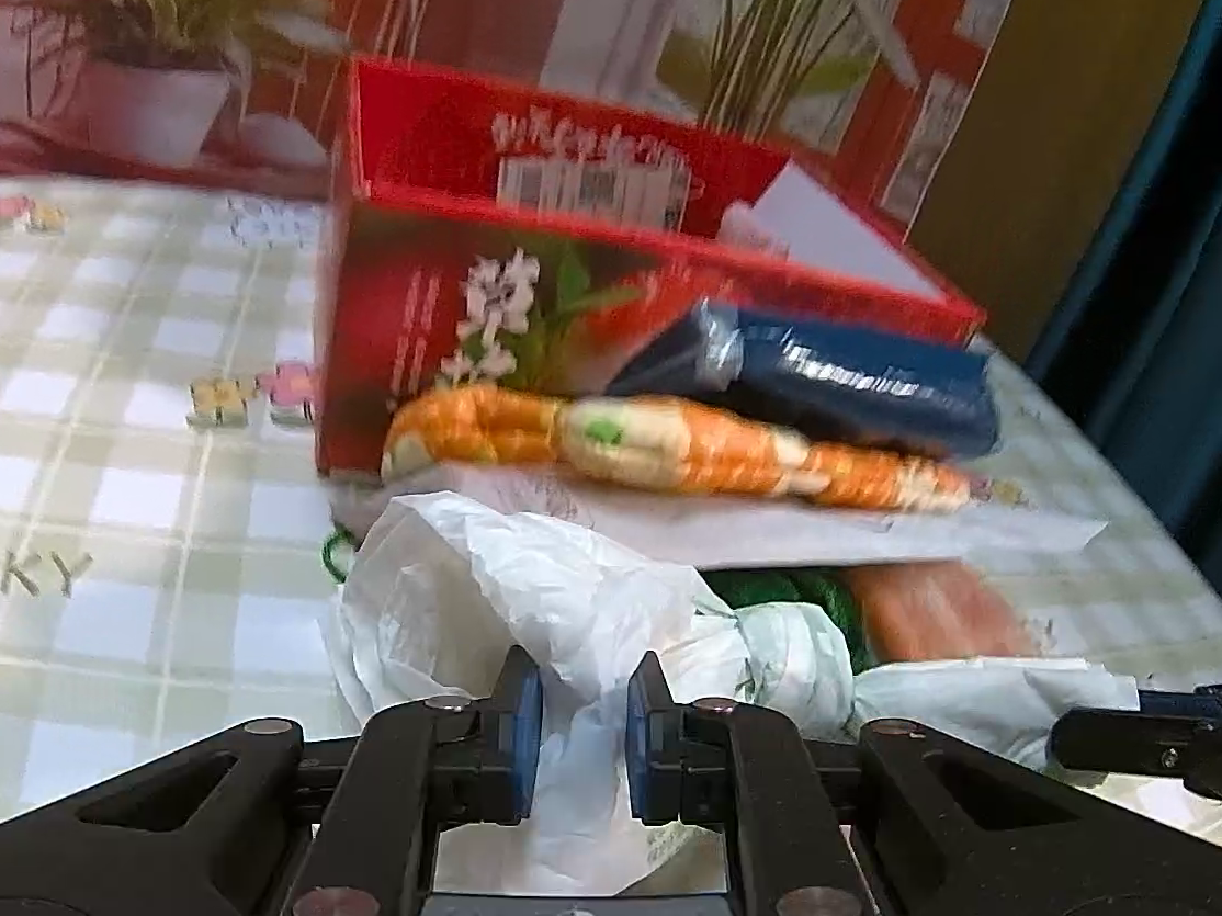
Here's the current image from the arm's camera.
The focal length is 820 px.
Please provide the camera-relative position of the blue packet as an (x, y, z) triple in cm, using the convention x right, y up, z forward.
(9.1, 3.0, 25.3)
